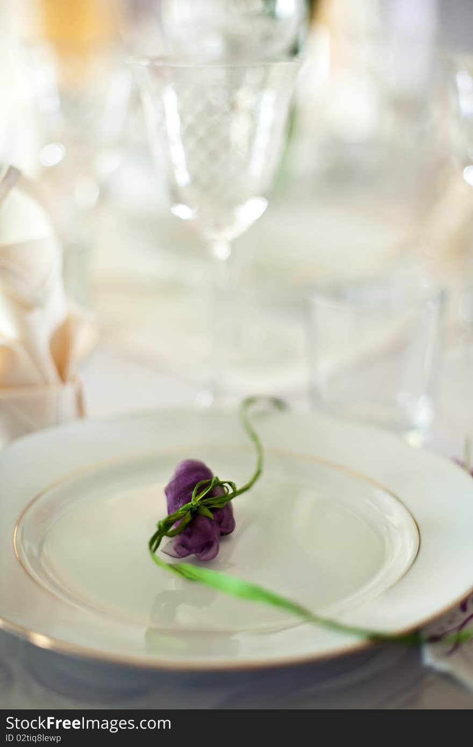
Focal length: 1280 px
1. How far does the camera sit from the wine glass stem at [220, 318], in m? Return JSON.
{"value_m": 0.708}
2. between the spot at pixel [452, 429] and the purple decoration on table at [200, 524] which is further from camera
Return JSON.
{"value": "spot at pixel [452, 429]"}
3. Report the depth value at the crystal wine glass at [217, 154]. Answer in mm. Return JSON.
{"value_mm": 657}
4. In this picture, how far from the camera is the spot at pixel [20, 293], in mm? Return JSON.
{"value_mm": 593}
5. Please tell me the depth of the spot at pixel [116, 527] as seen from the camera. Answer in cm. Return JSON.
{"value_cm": 52.5}
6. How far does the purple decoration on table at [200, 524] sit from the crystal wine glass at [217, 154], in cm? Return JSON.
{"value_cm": 23.3}
